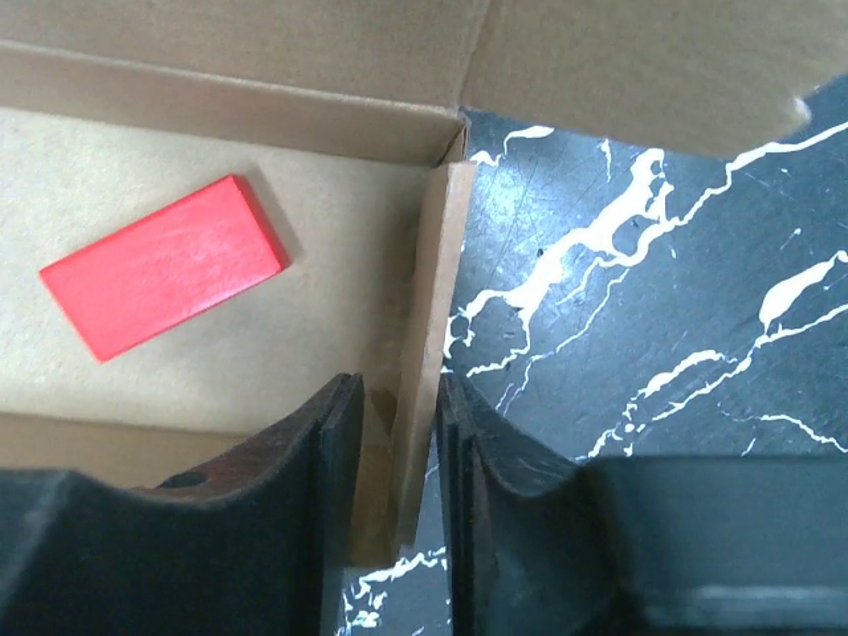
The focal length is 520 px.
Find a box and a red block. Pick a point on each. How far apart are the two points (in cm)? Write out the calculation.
Box: at (134, 102), depth: about 12.0 cm
Red block: at (183, 259), depth: about 13.5 cm
Gap in the image plane: about 3.5 cm
Depth gap = 13.5 - 12.0 = 1.5 cm
Straight-line distance = sqrt(gap in the image plane^2 + depth gap^2) = sqrt(3.5^2 + 1.5^2) = 3.8 cm
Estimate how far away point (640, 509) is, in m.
0.032
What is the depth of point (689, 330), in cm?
16.3
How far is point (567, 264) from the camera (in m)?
0.157
